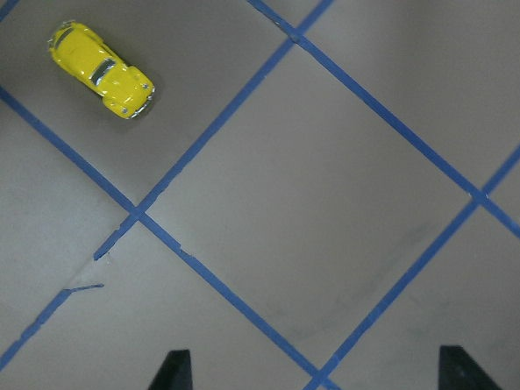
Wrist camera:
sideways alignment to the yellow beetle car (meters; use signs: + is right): -0.200
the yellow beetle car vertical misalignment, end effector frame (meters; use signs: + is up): +0.181
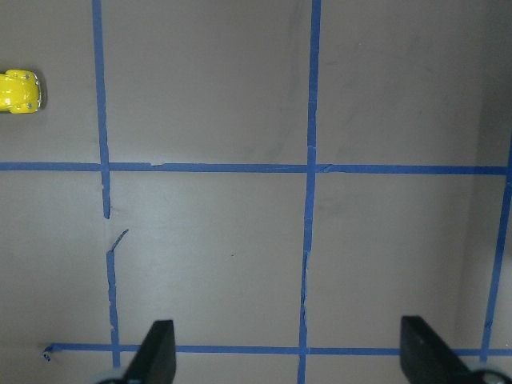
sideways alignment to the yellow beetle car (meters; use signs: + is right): -0.272
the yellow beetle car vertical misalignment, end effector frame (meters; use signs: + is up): +0.144
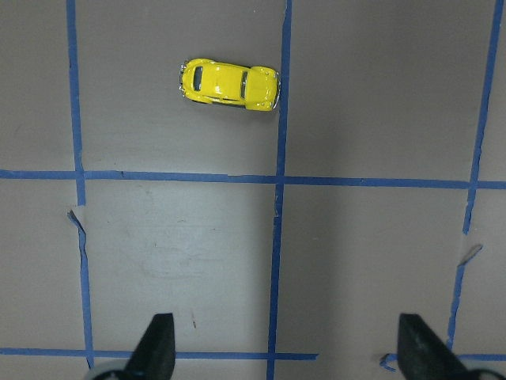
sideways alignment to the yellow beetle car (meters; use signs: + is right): -0.065
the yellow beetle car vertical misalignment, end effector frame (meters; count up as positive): +0.149
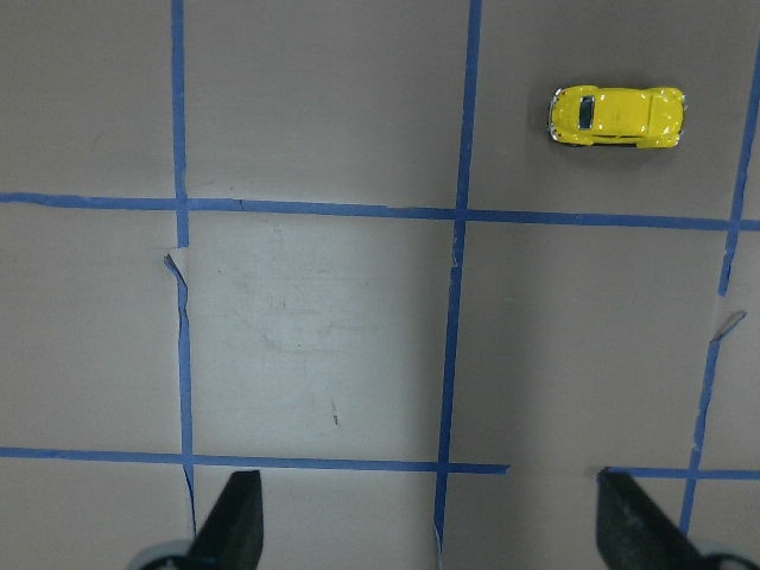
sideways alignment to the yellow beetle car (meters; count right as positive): +0.147
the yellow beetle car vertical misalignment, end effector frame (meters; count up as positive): +0.160
